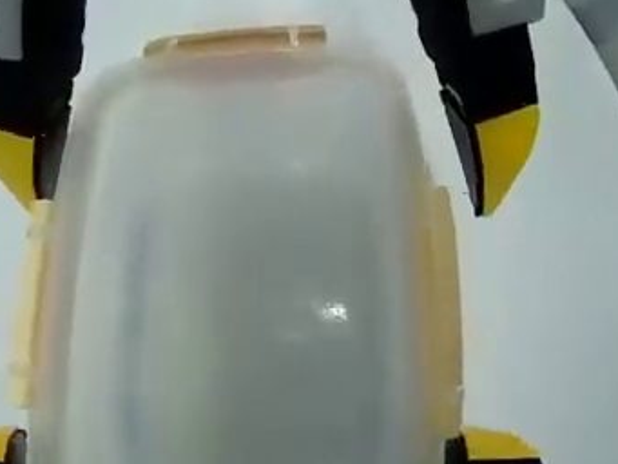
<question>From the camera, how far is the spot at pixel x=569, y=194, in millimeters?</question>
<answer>175 millimeters</answer>
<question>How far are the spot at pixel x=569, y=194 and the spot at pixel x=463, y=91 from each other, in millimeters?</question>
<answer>143 millimeters</answer>
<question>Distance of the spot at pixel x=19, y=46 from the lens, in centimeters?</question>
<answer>6.4 centimeters</answer>
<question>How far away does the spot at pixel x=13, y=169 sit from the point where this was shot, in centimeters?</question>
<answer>8.8 centimeters</answer>
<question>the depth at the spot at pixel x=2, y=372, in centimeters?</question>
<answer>14.1 centimeters</answer>
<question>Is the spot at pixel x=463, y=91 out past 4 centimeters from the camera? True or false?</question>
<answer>true</answer>
